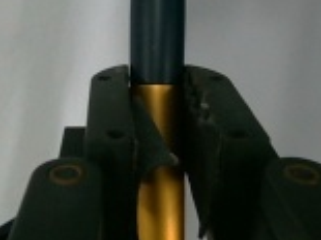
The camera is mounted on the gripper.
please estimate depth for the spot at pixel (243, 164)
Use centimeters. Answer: The picture puts the spot at pixel (243, 164) at a depth of 7.5 centimetres.
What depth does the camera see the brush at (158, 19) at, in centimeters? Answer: In camera coordinates, the brush at (158, 19) has a depth of 8.8 centimetres.
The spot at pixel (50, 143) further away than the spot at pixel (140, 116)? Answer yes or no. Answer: Yes
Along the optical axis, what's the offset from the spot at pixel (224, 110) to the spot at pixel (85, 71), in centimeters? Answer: Seen from the camera, the spot at pixel (85, 71) lies further off than the spot at pixel (224, 110) by about 7.2 centimetres.
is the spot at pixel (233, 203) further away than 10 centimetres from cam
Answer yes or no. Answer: No
